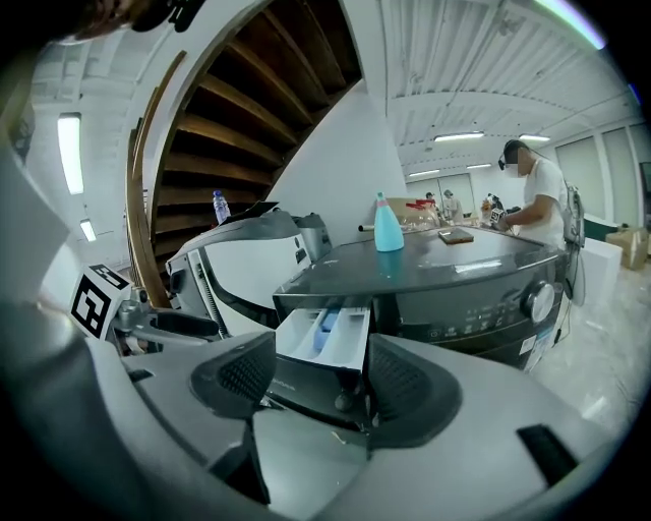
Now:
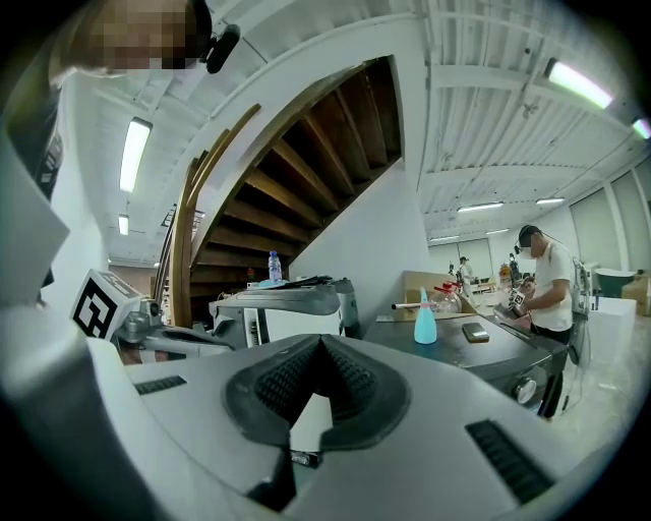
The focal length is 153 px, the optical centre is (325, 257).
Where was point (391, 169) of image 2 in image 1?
[351, 92]
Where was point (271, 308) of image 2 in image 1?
[211, 243]
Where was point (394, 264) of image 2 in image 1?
[365, 193]
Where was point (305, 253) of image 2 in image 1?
[270, 197]
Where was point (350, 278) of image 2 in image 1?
[319, 213]
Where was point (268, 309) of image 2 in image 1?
[208, 245]
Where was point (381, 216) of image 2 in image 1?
[346, 143]
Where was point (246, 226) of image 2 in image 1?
[196, 180]
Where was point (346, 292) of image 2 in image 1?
[315, 227]
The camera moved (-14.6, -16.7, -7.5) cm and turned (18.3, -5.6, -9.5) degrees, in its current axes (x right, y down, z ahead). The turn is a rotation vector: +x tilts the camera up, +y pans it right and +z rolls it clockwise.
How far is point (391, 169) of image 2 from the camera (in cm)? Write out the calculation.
Same point in image 1: (351, 92)
Lens distortion: too large to triangulate
Depth ≈ 173.7 cm
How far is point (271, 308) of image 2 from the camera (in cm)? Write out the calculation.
Same point in image 1: (211, 243)
Lens distortion: too large to triangulate
Depth ≈ 59.9 cm
